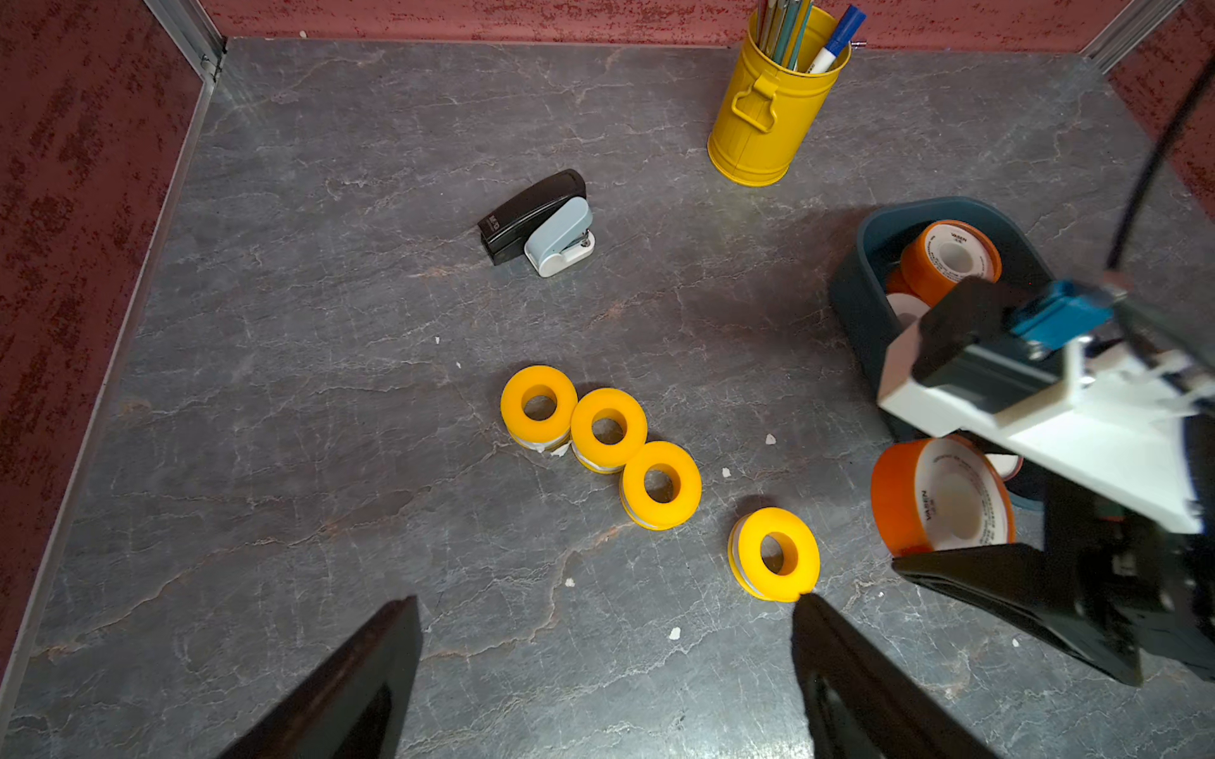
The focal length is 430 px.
Question: What's the yellow roll at (664, 456)'s width in centimetres? Round it.
Answer: 6 cm

Question: camera to the yellow pen bucket distance pls
(in centimetres) Round it.
Answer: 37 cm

Question: closer one? the yellow roll at (664, 456) / the orange sealing tape roll at (938, 494)
Answer: the orange sealing tape roll

